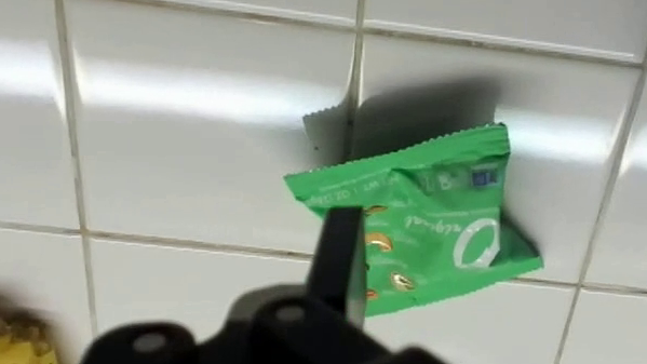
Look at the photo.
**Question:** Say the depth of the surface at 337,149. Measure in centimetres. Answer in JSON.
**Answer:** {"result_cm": 32.8}

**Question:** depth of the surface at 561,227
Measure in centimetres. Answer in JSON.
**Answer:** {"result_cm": 33.6}

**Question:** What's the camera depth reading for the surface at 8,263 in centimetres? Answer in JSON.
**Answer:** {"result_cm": 38.4}

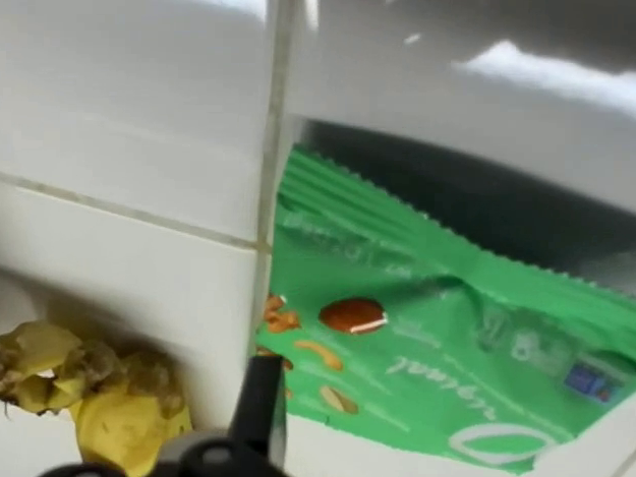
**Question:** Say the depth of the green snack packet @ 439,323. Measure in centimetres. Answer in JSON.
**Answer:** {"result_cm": 15.0}

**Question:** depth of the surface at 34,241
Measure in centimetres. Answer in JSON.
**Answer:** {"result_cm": 20.1}

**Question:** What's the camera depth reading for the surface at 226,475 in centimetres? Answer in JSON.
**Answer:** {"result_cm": 10.9}

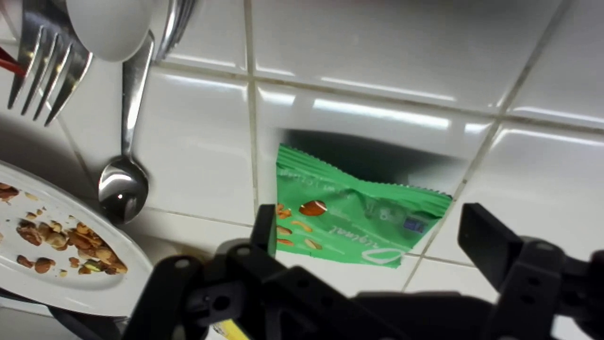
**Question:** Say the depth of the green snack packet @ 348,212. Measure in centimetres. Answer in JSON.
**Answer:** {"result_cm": 17.3}

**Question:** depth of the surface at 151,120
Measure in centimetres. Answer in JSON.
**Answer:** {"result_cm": 18.4}

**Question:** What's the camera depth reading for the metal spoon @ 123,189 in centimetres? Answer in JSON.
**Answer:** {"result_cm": 21.0}

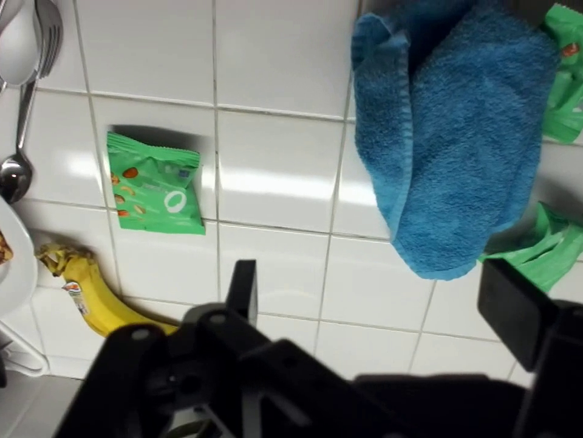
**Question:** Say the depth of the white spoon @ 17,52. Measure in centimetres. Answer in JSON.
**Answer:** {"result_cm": 36.7}

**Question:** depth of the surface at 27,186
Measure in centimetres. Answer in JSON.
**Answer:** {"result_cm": 42.7}

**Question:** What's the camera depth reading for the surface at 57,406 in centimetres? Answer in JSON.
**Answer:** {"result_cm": 53.3}

